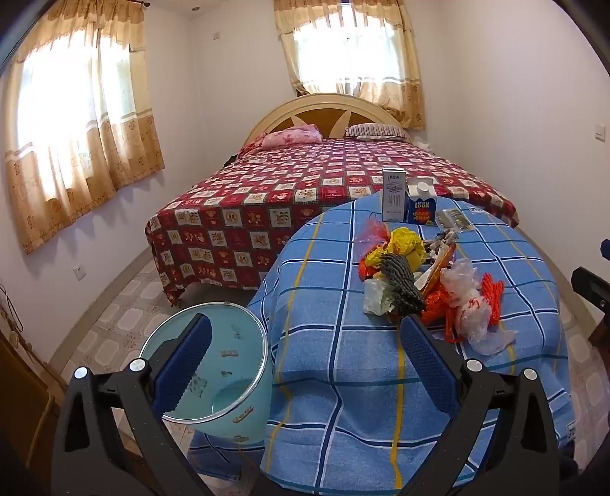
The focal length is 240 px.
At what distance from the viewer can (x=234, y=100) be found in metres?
2.34

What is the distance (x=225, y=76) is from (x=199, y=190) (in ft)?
7.04

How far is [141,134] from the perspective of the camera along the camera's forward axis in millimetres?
1496

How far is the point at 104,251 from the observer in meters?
1.28

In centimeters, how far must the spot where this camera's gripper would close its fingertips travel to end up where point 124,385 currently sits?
10.0

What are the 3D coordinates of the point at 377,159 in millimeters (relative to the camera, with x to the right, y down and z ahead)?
(411, -523, 1232)

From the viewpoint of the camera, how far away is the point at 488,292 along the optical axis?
0.27m

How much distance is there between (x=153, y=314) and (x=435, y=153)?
3123 mm

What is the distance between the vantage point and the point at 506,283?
0.994ft

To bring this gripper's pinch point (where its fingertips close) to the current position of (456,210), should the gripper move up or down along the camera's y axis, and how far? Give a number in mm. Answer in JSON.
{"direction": "up", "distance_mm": 146}

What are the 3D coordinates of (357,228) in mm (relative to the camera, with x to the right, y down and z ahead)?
(119, -51, 524)

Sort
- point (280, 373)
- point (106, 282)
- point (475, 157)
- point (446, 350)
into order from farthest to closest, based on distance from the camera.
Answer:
point (475, 157)
point (106, 282)
point (280, 373)
point (446, 350)

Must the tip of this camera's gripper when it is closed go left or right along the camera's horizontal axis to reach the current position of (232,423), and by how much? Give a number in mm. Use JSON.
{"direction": "left", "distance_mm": 95}

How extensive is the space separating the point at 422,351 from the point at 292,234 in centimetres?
81.9

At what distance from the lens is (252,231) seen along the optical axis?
906 mm

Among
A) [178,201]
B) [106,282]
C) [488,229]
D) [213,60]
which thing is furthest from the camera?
[213,60]

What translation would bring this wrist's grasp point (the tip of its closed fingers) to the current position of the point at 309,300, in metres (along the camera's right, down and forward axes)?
(0.006, 0.037, 0.211)

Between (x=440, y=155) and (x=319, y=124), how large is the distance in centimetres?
148.8

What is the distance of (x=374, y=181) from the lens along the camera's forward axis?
0.84m

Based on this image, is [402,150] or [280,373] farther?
[402,150]

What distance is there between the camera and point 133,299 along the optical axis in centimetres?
131.8

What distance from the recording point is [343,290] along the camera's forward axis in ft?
1.16

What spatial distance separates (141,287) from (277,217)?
1322 mm

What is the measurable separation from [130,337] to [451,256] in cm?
151.9

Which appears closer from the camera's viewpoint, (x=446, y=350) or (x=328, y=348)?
(x=446, y=350)

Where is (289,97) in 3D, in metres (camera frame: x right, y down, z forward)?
(-0.186, -1.762, 2.274)

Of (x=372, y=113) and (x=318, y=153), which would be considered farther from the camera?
(x=372, y=113)
